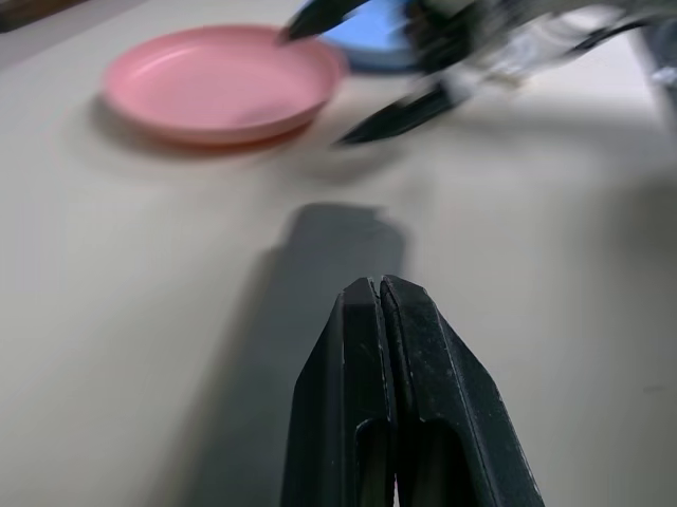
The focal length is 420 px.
Tell me which of the spot at pixel column 259, row 295 and the spot at pixel column 367, row 169 sits nearer to the lens. -> the spot at pixel column 259, row 295
I'd like the distance from the camera to the spot at pixel column 122, row 60. No need to be exact. -> 369 millimeters
Check whether the distance from the camera to the spot at pixel column 201, row 448 is below 100 millimeters. (yes/no) -> no
what depth is the spot at pixel column 383, row 281 at
No need to be exact. -> 87 millimeters
Tell me the distance from the viewpoint to the spot at pixel column 406, row 221. No need to be exact. -> 257 millimeters
Say the depth of the spot at pixel column 363, row 381. No need to be exact. -> 61 millimeters
Measure how far the spot at pixel column 383, row 281 and the spot at pixel column 406, row 221 are from each other. No need to be exact. -> 175 millimeters
